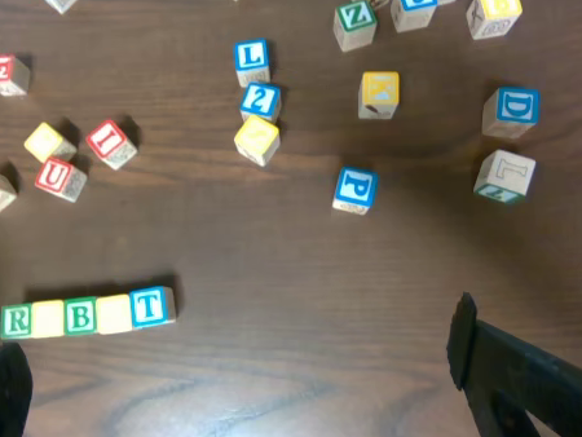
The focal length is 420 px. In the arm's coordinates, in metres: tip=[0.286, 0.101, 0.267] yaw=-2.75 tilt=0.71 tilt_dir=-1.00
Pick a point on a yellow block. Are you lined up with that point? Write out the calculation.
Yellow block: pixel (47, 310)
Spot straight below the gripper: (282, 344)
Gap right in the image ≈ -0.201 m
Gap up in the image ≈ 0.027 m
Image right, in the arm's axes = (cos(yaw), sin(yaw)) = (cos(-2.75), sin(-2.75)) = (-0.924, -0.382)
Image up, in the arm's axes = (-sin(yaw), cos(yaw)) = (0.382, -0.924)
Move = gap right × image right + gap up × image up = -0.201 × (-0.924, -0.382) + 0.027 × (0.382, -0.924) = (0.196, 0.052) m
Target = tip + move = (0.286, 0.101) + (0.196, 0.052) = (0.482, 0.153) m
Distance to move = √(0.196² + 0.052²) = 0.203 m
Lined up (within 0.02 m)? 0.203 ≥ 0.02, so no
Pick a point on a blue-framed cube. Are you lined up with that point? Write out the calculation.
Blue-framed cube: pixel (355, 197)
Spot straight below the gripper: (282, 344)
Gap right in the image ≈ 0.064 m
Gap up in the image ≈ 0.118 m
Image right, in the arm's axes = (cos(yaw), sin(yaw)) = (cos(-2.75), sin(-2.75)) = (-0.924, -0.382)
Image up, in the arm's axes = (-sin(yaw), cos(yaw)) = (0.382, -0.924)
Move = gap right × image right + gap up × image up = 0.064 × (-0.924, -0.382) + 0.118 × (0.382, -0.924) = (-0.014, -0.133) m
Target = tip + move = (0.286, 0.101) + (-0.014, -0.133) = (0.272, -0.032) m
Distance to move = √((-0.014)² + (-0.133)²) = 0.134 m
Lined up (within 0.02 m)? 0.134 ≥ 0.02, so no
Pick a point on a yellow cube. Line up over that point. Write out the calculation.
Yellow cube: pixel (256, 138)
Spot straight below the gripper: (282, 344)
Gap right in the image ≈ -0.016 m
Gap up in the image ≈ 0.174 m
Image right, in the arm's axes = (cos(yaw), sin(yaw)) = (cos(-2.75), sin(-2.75)) = (-0.924, -0.382)
Image up, in the arm's axes = (-sin(yaw), cos(yaw)) = (0.382, -0.924)
Move = gap right × image right + gap up × image up = -0.016 × (-0.924, -0.382) + 0.174 × (0.382, -0.924) = (0.081, -0.155) m
Target = tip + move = (0.286, 0.101) + (0.081, -0.155) = (0.367, -0.054) m
Distance to move = √(0.081² + (-0.155)²) = 0.175 m
Lined up before the move (within 0.02 m)? 0.175 ≥ 0.02, so no
